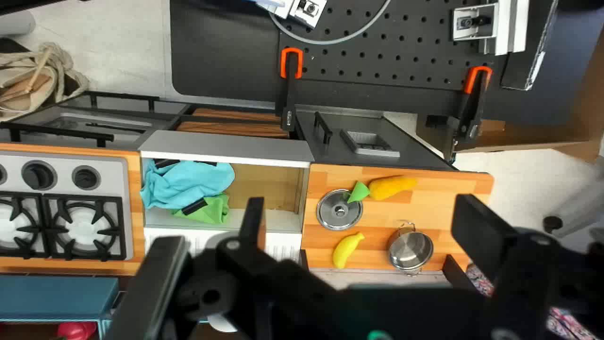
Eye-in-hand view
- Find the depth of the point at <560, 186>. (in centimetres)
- 144.1 centimetres
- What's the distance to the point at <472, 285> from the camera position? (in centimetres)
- 72.3 centimetres
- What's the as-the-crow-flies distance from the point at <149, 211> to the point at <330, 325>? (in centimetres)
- 74.1 centimetres
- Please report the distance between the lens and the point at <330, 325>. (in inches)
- 3.0 inches
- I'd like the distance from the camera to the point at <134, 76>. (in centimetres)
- 116.2 centimetres
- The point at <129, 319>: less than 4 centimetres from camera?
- no
